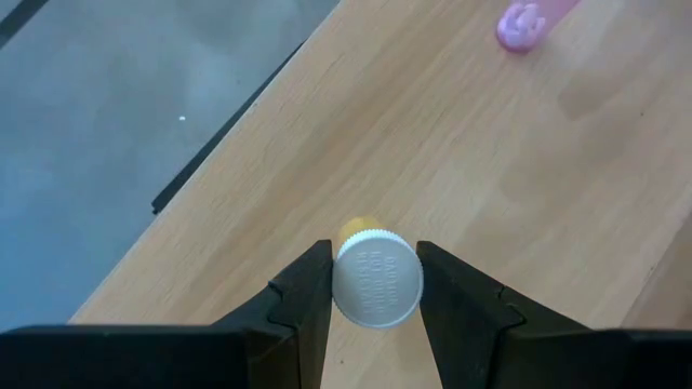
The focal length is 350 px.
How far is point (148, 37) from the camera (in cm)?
120.0
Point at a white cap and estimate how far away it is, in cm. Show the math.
Position in the image: (376, 278)
Edge pixels: (369, 326), (386, 229)
Span in pixels = √((386 - 369)² + (326 - 229)²) = 98 px
Physical span ≈ 2.6 cm
Depth = focal length · physical span / span in pixels = 350 · 2.6 / 98 = 9.3 cm
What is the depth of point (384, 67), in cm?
16.5
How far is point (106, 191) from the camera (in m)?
1.14
